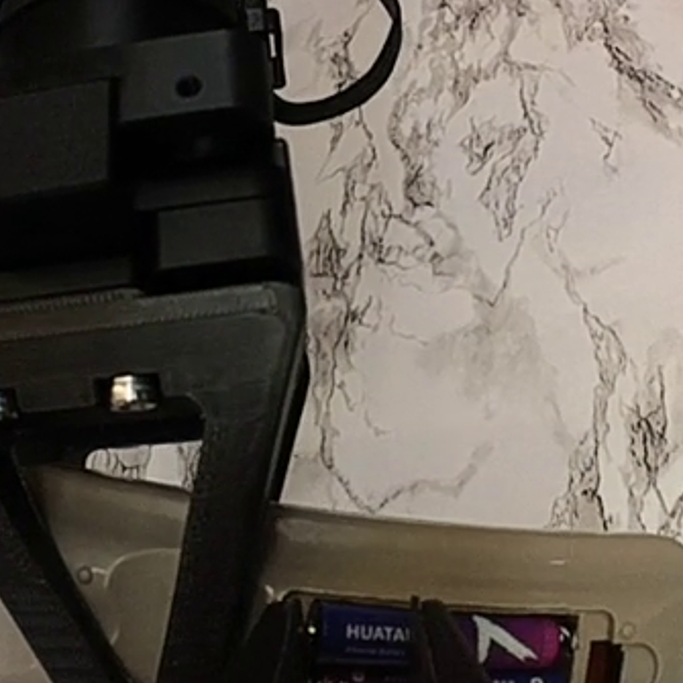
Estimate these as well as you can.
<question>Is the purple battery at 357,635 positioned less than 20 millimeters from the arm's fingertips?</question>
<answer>Yes</answer>
